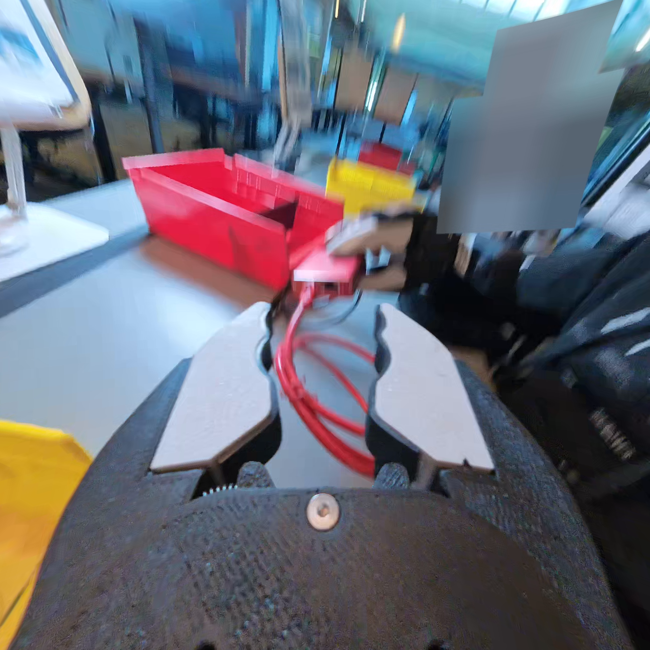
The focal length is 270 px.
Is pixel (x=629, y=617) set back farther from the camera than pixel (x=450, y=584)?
Yes

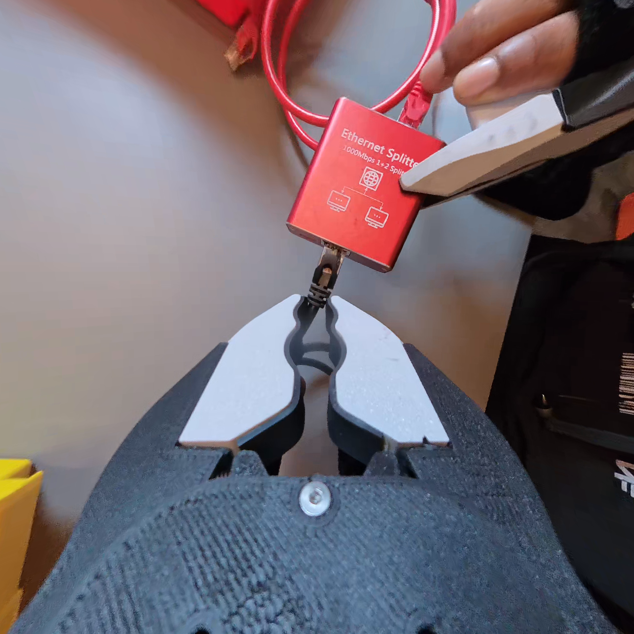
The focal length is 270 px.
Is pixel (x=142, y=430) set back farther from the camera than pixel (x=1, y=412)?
No

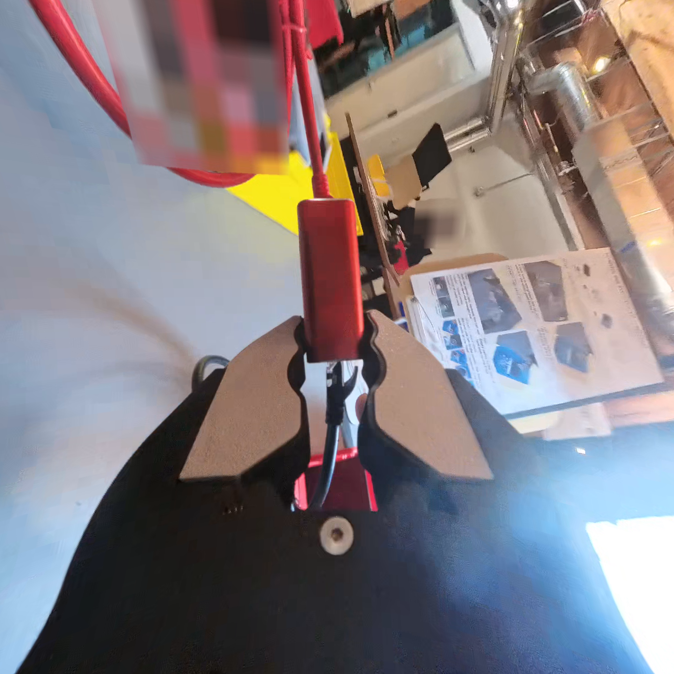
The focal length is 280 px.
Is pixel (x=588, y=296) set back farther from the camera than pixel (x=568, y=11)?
No

